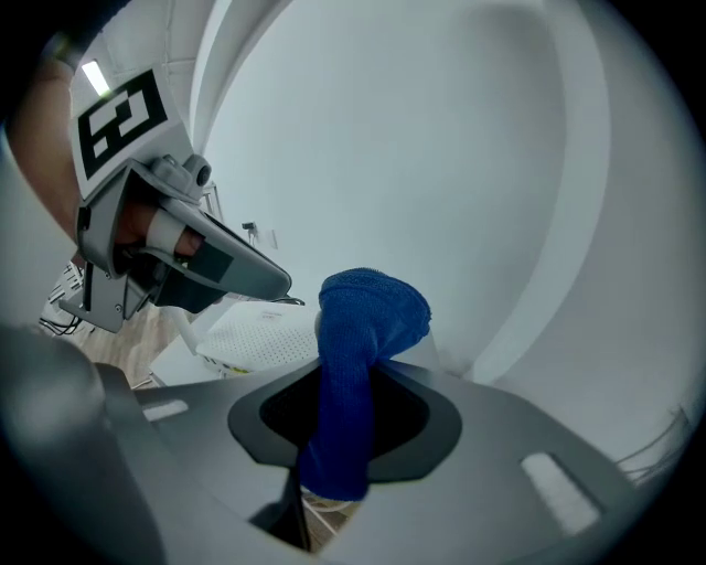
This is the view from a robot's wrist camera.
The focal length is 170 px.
### what depth is the spot at (457,336) at
A: 0.203 meters B: 0.294 meters
B

### how much further back is the spot at (436,234) compared to the spot at (255,322)
A: 0.070 meters B: 0.034 meters
B

### Which is closer to where the photo was taken from, the spot at (355,168) or the spot at (444,237)?
A: the spot at (355,168) B: the spot at (444,237)
B

### What's the distance from my viewpoint to the spot at (241,232)?
A: 0.597 meters B: 1.088 meters
B

